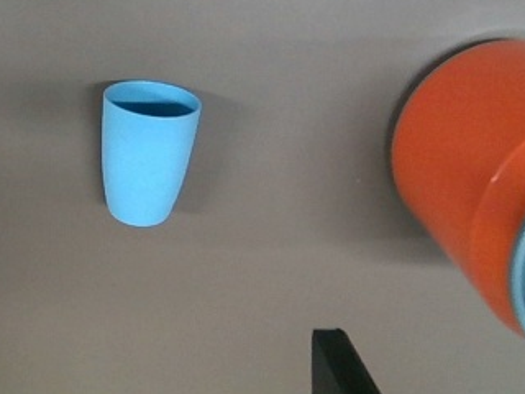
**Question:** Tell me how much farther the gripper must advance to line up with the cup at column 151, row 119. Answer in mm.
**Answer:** 317 mm.

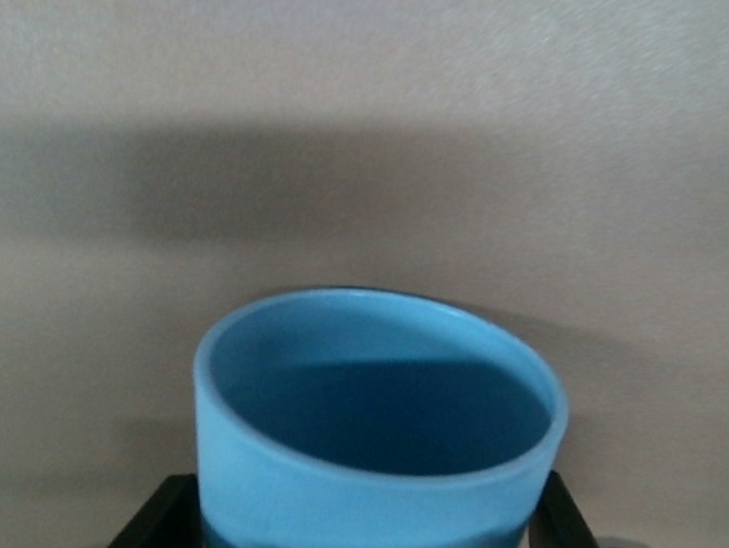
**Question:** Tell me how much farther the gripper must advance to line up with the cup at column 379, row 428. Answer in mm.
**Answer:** 6 mm.

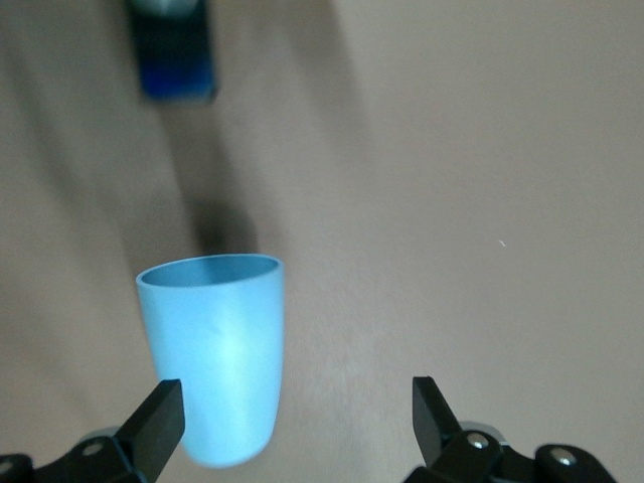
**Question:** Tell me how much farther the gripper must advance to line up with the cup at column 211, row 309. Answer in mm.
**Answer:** 13 mm.

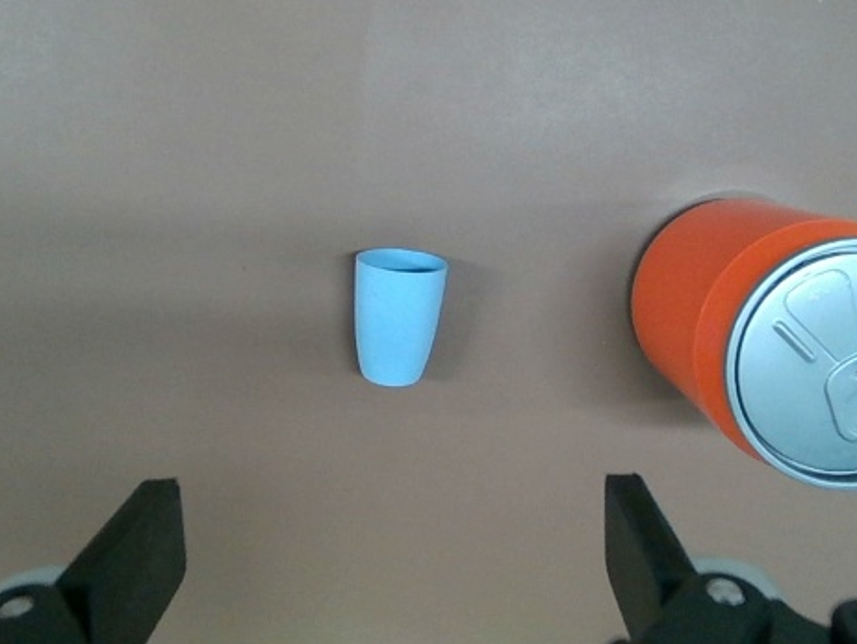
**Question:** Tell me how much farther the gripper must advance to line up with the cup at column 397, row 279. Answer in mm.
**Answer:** 417 mm.

